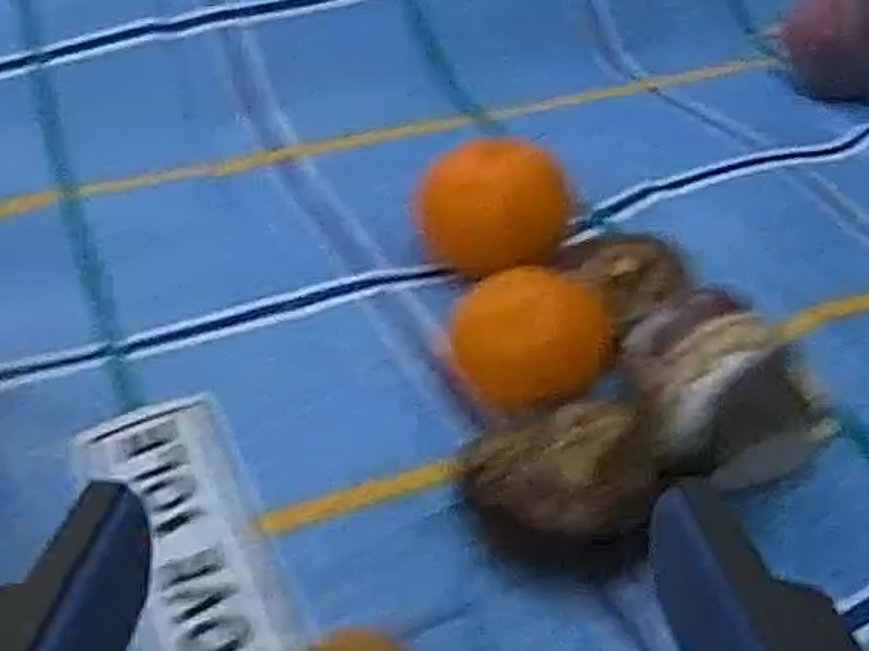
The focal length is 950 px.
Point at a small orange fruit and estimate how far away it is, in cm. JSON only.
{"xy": [531, 340], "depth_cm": 21.7}
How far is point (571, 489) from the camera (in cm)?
18.0
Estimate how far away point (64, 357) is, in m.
0.26
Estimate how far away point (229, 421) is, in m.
0.23
